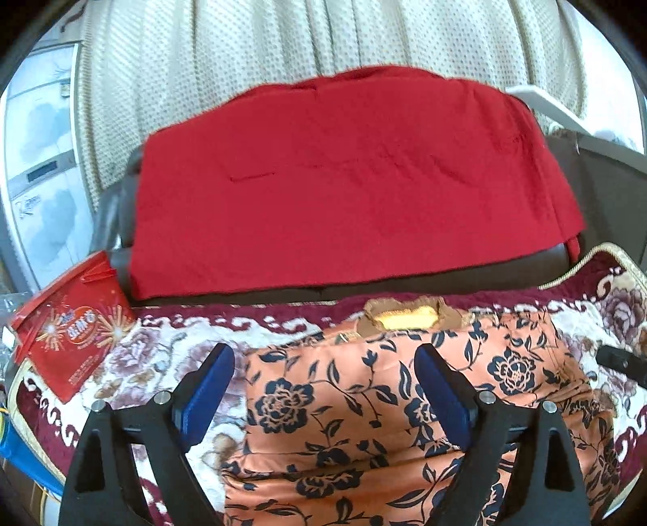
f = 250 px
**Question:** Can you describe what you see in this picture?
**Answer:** A red cloth is draped over the back of a dark sofa, with a patterned floral cover and an orange floral cloth in front of it, a red packet on the left, and two black gripper arms with blue pads reaching in from the bottom.

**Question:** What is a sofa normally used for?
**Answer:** A sofa is normally used for sitting or lounging on.

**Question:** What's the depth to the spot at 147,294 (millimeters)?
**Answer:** 530 mm.

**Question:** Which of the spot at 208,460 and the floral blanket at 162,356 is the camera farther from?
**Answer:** The floral blanket at 162,356.

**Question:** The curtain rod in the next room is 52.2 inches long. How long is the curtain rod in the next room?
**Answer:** The curtain rod in the next room is 52.2 inches long.

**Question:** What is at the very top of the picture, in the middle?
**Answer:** It is a cream, textured fabric hanging in folds.

